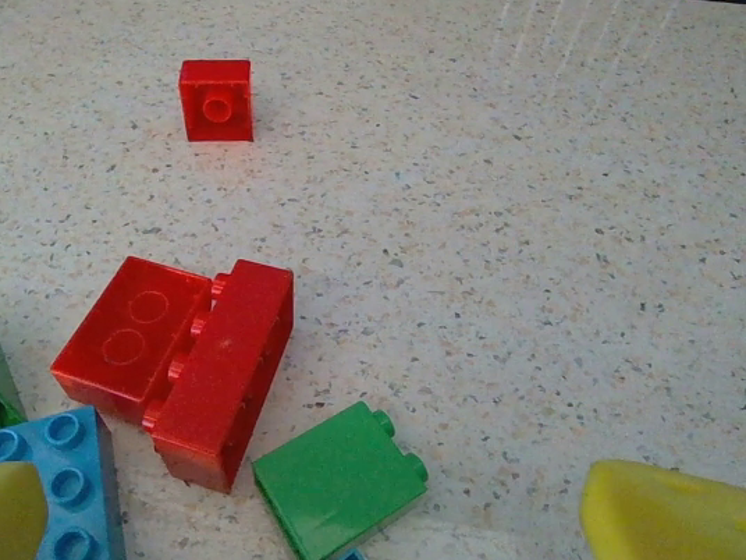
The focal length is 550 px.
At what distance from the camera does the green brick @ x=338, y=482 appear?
15.0 centimetres

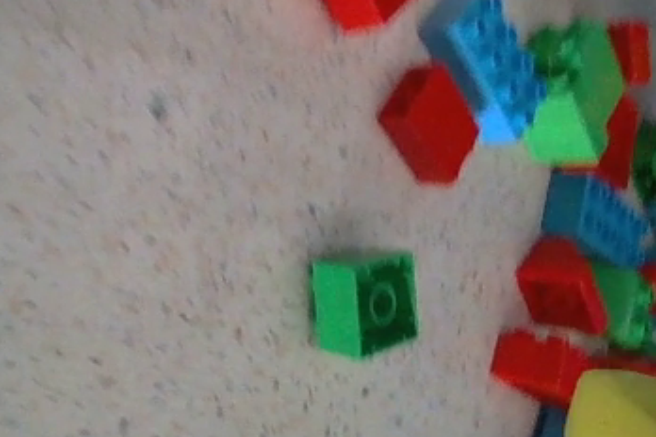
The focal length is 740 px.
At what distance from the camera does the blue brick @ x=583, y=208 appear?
34.8 centimetres

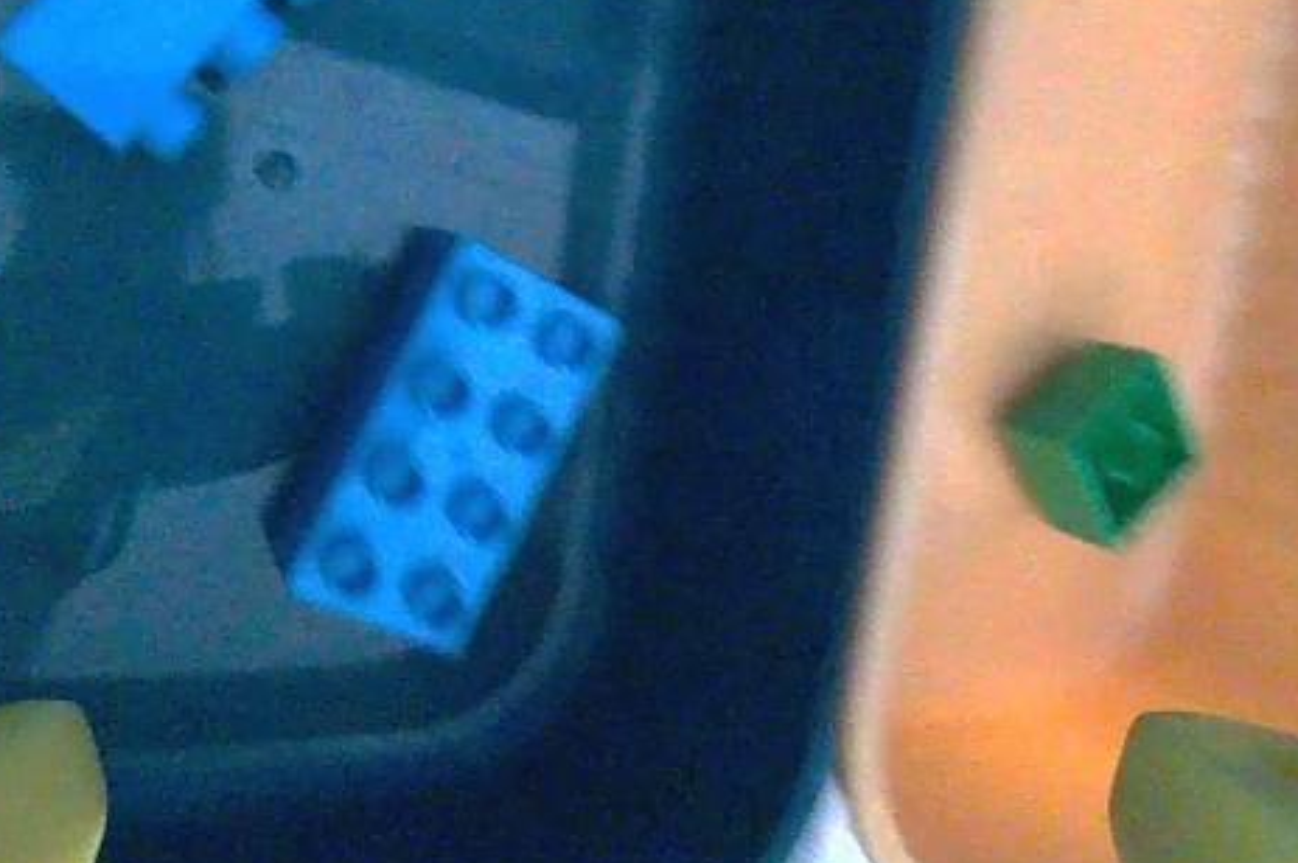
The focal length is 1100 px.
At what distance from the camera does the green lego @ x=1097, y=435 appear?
23.3 centimetres

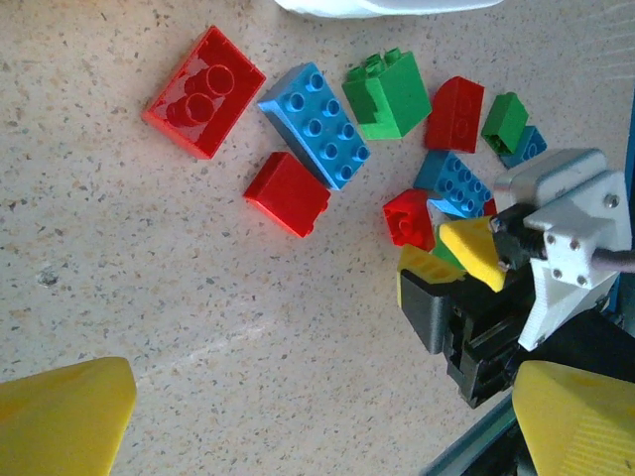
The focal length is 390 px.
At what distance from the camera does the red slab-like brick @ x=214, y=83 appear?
16.9 centimetres

